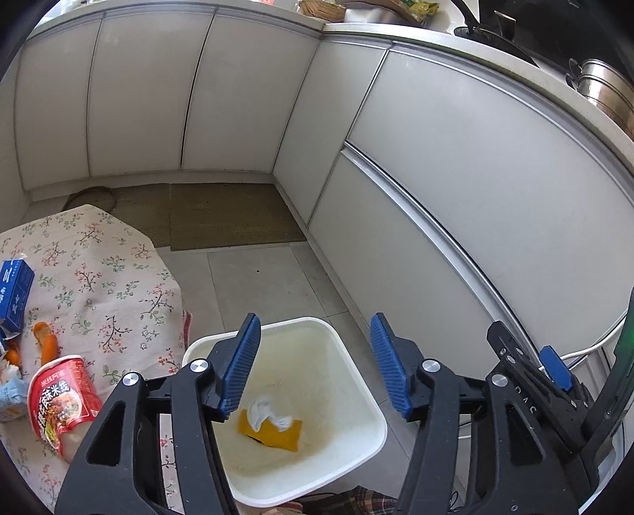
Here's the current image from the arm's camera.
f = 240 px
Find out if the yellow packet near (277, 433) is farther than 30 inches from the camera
No.

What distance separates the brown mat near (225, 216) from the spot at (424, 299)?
28.0 inches.

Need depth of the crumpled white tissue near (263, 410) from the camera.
16.1 inches.

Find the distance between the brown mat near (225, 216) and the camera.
33.1 inches.

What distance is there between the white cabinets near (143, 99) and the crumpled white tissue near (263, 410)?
37.7 inches.

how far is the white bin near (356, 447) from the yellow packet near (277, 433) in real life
7.1 inches.

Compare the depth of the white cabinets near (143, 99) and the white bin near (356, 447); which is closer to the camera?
The white bin.

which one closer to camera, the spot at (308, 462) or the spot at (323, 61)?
The spot at (308, 462).

